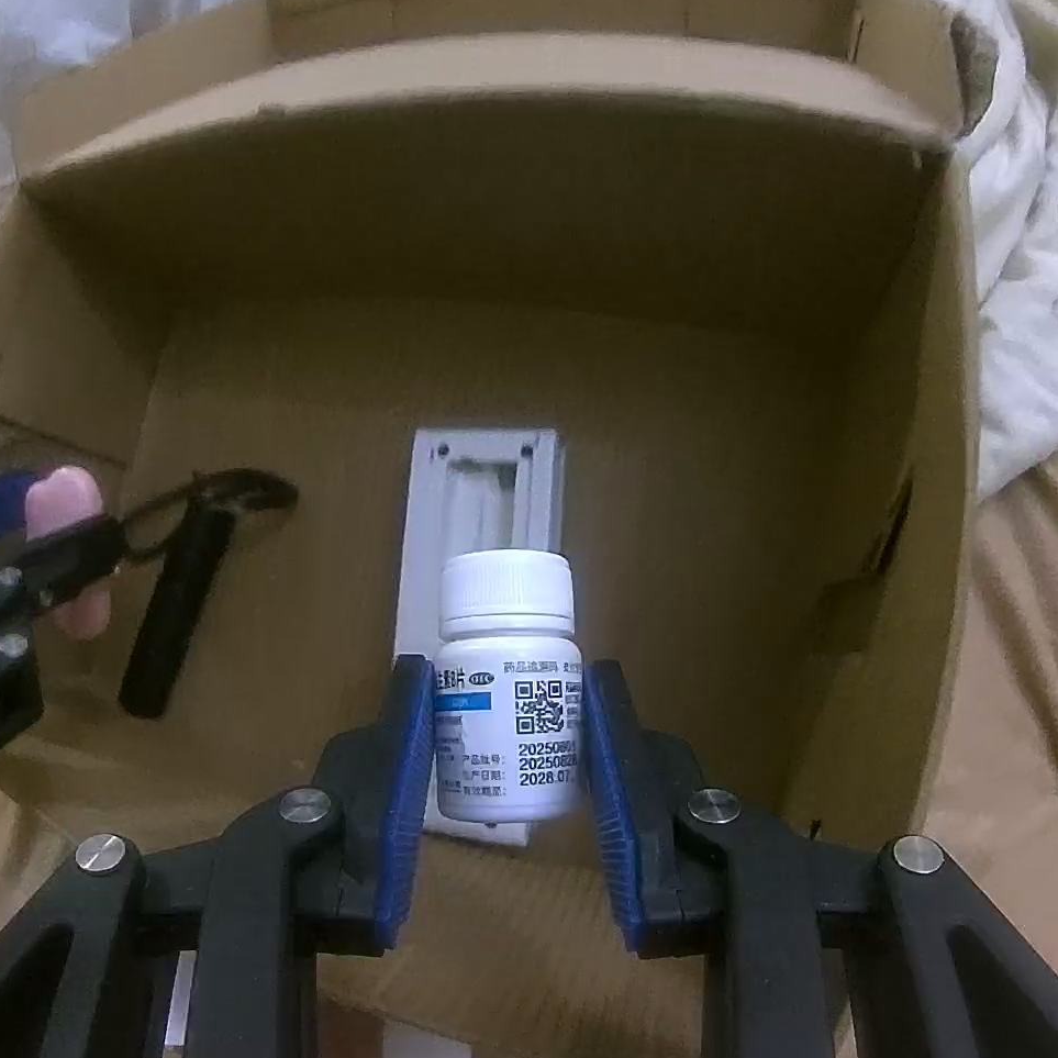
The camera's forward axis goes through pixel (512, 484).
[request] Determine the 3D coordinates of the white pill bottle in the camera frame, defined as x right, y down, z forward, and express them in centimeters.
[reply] -0.1, 2.5, 10.7
